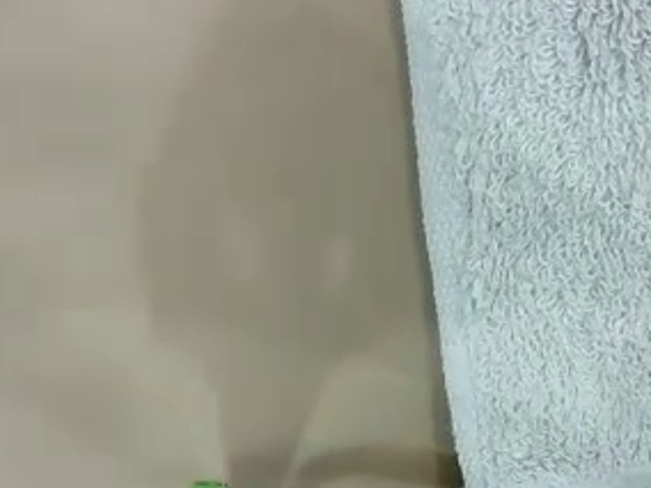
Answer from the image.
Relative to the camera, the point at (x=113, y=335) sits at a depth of 14.8 cm.
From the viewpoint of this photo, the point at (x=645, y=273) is 12.8 cm away.
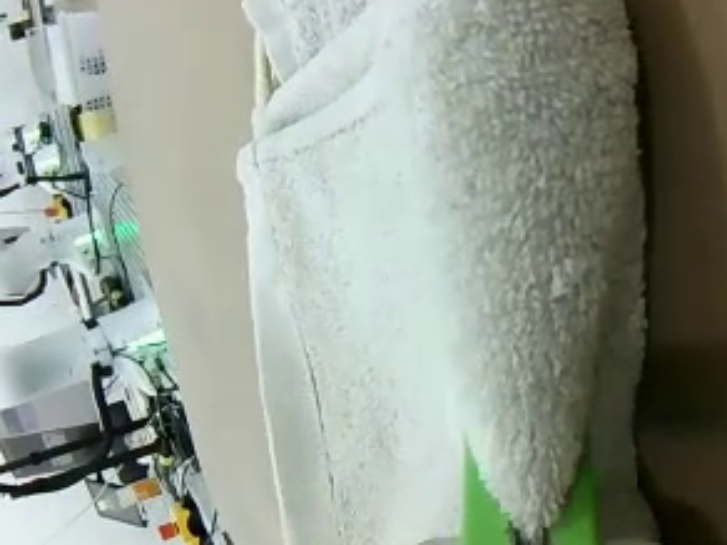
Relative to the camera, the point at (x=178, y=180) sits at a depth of 52.5 cm.
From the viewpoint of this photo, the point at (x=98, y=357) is 174.6 cm away.
